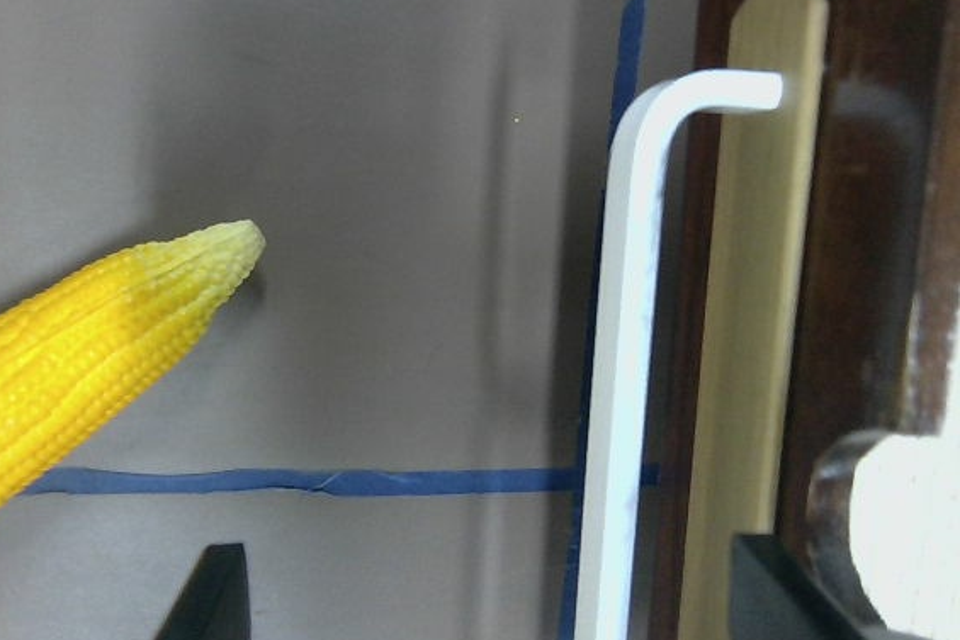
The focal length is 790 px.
- In which direction, left or right, would the white handle need to slide to be horizontally centred in this wrist-camera image?
A: right
B: left
- B
- Should the gripper go up or down in the frame to retreat from the white handle?
A: up
B: down
- B
